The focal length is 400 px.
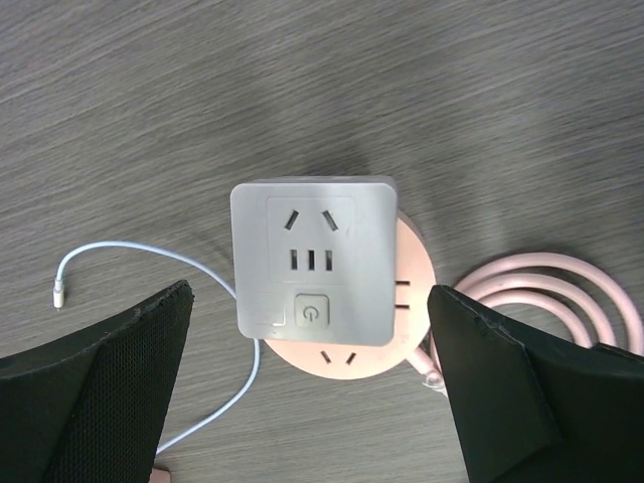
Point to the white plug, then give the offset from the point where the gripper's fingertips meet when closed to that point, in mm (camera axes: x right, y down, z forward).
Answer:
(313, 262), offset (0, -12, -9)

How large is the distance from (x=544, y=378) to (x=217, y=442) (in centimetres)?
25.6

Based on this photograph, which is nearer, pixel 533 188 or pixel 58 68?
pixel 533 188

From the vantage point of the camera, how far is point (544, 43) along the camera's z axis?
18.8 centimetres

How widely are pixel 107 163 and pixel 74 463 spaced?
206 millimetres

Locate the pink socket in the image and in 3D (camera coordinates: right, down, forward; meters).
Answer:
(332, 358), at (0.005, 0.062, 0.214)

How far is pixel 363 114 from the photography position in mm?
209

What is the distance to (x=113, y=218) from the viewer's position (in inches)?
9.78

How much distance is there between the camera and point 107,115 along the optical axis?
233 millimetres

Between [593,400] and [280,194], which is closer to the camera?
[593,400]

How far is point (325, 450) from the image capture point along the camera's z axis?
262mm

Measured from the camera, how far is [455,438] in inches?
9.63

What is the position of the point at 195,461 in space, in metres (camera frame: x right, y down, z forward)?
(-0.092, 0.157, 0.283)

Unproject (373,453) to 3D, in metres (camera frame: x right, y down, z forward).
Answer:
(0.033, 0.137, 0.257)

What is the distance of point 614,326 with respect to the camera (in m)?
0.213

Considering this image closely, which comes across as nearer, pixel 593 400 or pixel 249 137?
pixel 593 400

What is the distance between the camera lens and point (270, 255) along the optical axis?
142mm

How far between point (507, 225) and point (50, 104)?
276mm

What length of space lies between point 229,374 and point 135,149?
15.4 cm
